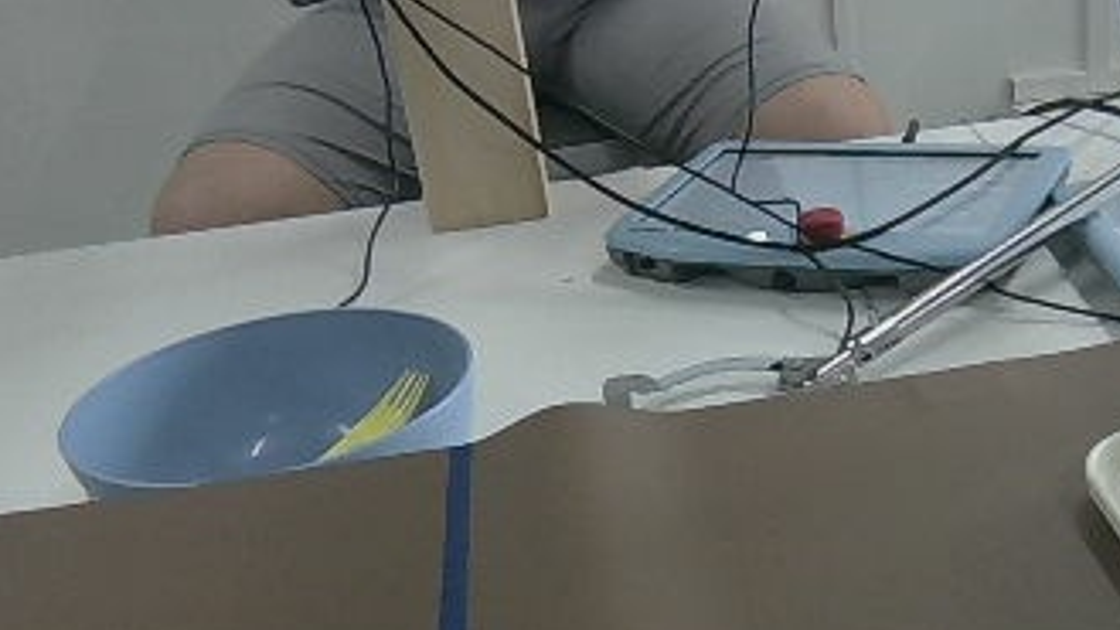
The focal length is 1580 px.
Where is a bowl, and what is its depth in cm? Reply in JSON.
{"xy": [253, 400], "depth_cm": 83.4}
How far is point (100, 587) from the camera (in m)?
0.61
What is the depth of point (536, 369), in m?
0.99
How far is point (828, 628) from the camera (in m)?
0.54
